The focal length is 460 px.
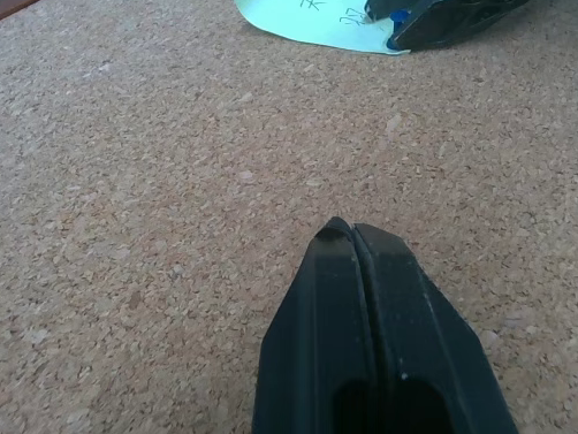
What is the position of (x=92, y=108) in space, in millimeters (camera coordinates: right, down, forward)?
(-66, -37, 154)

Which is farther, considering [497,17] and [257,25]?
[257,25]

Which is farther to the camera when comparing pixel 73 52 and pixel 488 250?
pixel 73 52

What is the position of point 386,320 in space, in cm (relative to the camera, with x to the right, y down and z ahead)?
(1.4, 1.5, 6.5)

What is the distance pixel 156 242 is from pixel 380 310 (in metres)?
0.067

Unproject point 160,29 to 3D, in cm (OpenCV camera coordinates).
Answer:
(-5.2, -7.7, 18.4)

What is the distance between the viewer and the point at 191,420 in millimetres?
87

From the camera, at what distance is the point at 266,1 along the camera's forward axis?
7.07 inches

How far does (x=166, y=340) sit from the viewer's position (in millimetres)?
98

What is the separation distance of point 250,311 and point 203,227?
1.08 inches

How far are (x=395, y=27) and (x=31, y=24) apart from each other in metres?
0.159

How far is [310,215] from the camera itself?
0.114 metres

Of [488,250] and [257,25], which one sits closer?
[488,250]

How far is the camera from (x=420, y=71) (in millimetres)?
146

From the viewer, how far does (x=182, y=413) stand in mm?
88

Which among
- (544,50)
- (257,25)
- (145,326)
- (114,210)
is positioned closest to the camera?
(145,326)

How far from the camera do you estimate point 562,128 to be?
0.402 feet

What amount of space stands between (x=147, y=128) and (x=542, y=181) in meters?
0.116

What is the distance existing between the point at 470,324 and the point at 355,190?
0.044 metres

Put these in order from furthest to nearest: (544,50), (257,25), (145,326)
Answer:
(257,25) → (544,50) → (145,326)

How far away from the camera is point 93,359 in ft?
0.318

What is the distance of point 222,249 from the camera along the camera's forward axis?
0.362ft

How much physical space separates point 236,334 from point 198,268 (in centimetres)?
2.0
